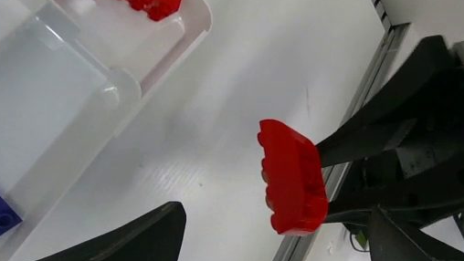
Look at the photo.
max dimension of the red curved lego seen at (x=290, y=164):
6 centimeters
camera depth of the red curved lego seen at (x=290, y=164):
19 centimeters
